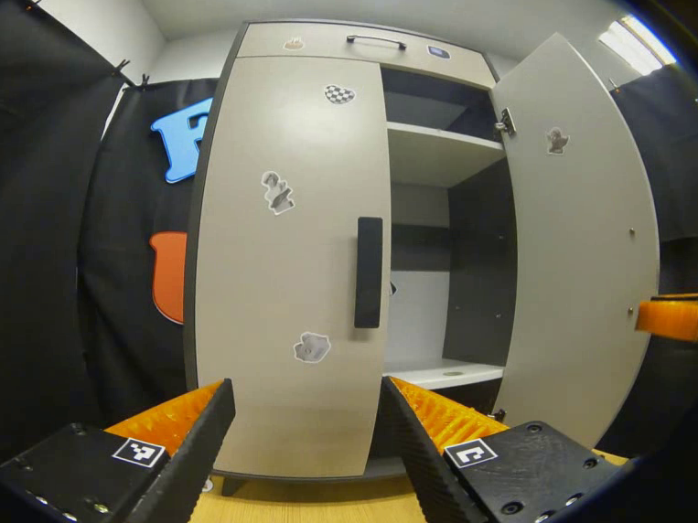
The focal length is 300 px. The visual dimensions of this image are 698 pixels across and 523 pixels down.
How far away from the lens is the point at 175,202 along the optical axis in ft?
2.26

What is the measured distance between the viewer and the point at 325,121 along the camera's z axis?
35.4 centimetres

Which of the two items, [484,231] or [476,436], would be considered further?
[484,231]

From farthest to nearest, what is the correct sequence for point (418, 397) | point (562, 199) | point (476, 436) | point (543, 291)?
point (543, 291), point (562, 199), point (418, 397), point (476, 436)

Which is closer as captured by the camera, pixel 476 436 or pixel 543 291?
pixel 476 436

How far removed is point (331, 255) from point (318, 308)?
75 mm

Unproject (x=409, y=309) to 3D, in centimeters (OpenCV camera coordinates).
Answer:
(14.4, 12.8, 66.6)

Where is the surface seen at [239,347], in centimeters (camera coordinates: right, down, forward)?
(-13.3, 12.3, 32.4)

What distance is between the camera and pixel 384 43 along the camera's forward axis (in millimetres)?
383

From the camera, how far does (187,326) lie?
0.31 meters

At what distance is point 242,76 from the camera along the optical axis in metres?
0.33

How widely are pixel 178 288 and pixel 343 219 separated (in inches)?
22.23

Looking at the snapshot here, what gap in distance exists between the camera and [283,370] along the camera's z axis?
333 mm

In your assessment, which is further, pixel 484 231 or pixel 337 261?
pixel 484 231

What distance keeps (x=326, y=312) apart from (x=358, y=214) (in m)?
0.14

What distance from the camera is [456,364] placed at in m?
0.55

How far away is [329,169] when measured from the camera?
1.157ft

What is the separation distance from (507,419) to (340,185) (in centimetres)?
50.5

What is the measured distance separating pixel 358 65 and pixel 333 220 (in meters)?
0.31

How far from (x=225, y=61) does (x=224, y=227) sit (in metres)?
0.32

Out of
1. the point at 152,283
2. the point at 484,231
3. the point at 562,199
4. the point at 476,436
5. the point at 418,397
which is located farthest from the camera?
the point at 152,283

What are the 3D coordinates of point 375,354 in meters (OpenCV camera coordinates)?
(0.036, 0.135, 0.353)

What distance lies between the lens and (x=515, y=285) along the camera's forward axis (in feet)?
1.42
